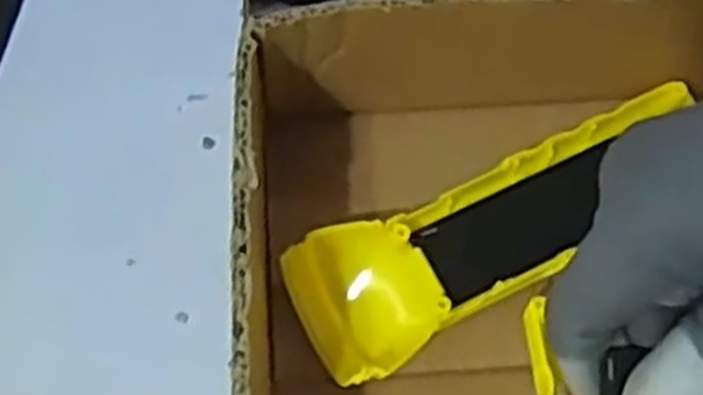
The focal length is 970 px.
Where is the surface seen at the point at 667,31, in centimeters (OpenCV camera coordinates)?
(10.8, -5.6, 32.9)

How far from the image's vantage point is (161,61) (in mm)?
346

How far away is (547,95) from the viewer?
0.368 meters

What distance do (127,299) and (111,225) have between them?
0.026 meters

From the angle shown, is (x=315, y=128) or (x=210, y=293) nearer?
(x=210, y=293)

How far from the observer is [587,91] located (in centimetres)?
36.7

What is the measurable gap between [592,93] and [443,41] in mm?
74

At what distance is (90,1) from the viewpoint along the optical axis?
1.156ft

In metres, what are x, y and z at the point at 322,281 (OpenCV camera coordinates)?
(-0.010, 0.028, 0.326)

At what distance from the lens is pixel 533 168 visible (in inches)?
13.74

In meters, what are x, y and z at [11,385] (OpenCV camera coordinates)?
(-0.109, 0.060, 0.309)

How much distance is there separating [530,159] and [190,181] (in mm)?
121

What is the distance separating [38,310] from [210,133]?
83 mm

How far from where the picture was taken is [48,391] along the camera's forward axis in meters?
0.309

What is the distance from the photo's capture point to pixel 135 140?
33.8cm

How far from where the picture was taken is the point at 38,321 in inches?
12.45

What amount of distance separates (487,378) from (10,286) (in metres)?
0.165

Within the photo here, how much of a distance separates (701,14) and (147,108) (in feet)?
0.627

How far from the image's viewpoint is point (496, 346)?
341 mm

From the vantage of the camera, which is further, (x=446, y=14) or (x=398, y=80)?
(x=398, y=80)

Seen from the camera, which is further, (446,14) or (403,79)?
(403,79)
